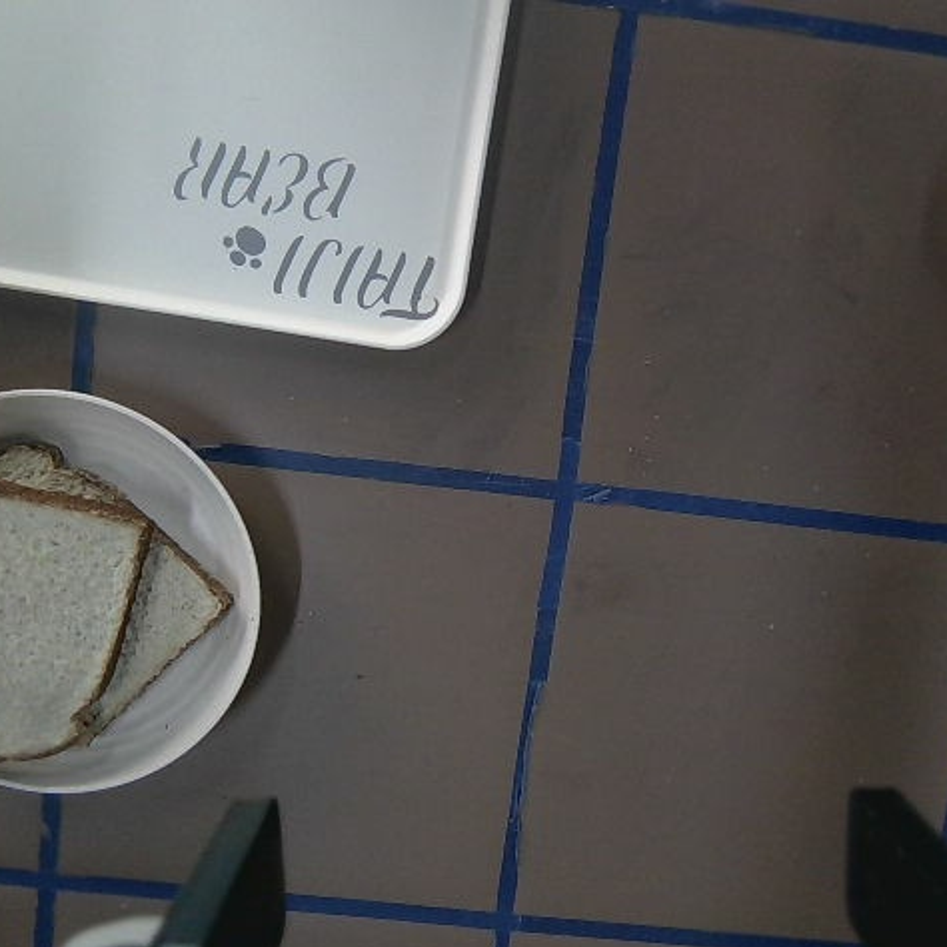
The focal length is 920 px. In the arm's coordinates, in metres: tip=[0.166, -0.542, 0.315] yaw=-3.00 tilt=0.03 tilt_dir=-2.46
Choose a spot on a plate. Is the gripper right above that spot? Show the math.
Plate: at (106, 438)
Going straight down, the gripper lands at: (498, 546)
Offset right in the image ≈ -0.191 m
Offset up in the image ≈ 0.059 m
Image right, in the arm's axes = (cos(yaw), sin(yaw)) = (cos(-3.00), sin(-3.00)) = (-0.990, -0.141)
Image up, in the arm's axes = (-sin(yaw), cos(yaw)) = (0.141, -0.990)
Move = offset right * image right + offset up * image up = -0.191 * (-0.990, -0.141) + 0.059 * (0.141, -0.990) = (0.197, -0.031) m
Goal = tip + move = (0.166, -0.542) + (0.197, -0.031) = (0.363, -0.573) m
Distance to move = sqrt(0.197^2 + (-0.031)^2) = 0.199 m
Lined up (within 0.02 m)? 0.199 >= 0.02, so no
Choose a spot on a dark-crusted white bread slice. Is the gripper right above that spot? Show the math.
Dark-crusted white bread slice: at (12, 580)
Going straight down, the gripper lands at: (498, 546)
Offset right in the image ≈ -0.233 m
Offset up in the image ≈ -0.006 m
Image right, in the arm's axes = (cos(yaw), sin(yaw)) = (cos(-3.00), sin(-3.00)) = (-0.990, -0.141)
Image up, in the arm's axes = (-sin(yaw), cos(yaw)) = (0.141, -0.990)
Move = offset right * image right + offset up * image up = -0.233 * (-0.990, -0.141) + (-0.006) * (0.141, -0.990) = (0.230, 0.039) m
Goal = tip + move = (0.166, -0.542) + (0.230, 0.039) = (0.396, -0.503) m
Distance to move = sqrt(0.230^2 + 0.039^2) = 0.233 m
Lined up (within 0.02 m)? 0.233 >= 0.02, so no
